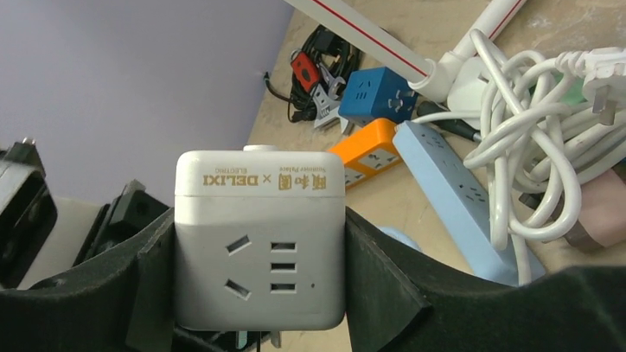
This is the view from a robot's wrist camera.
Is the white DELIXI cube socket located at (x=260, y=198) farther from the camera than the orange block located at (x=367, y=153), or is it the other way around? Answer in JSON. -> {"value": "orange block"}
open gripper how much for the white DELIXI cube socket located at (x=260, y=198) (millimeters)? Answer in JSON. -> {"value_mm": 51}
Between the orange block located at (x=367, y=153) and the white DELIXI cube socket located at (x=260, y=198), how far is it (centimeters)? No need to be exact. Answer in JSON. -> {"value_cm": 32}
